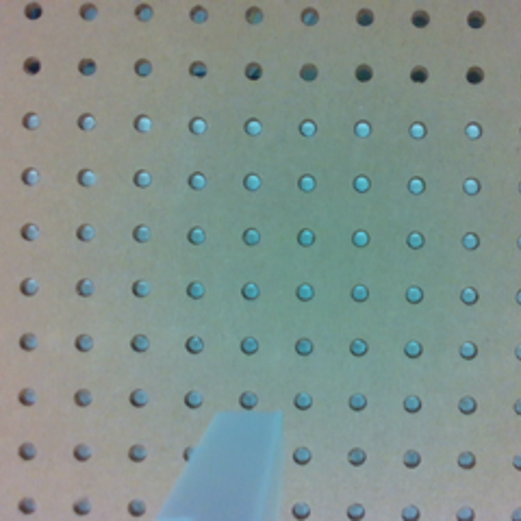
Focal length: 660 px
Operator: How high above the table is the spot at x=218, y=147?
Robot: about 0.0 cm
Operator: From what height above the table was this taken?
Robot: about 30.9 cm
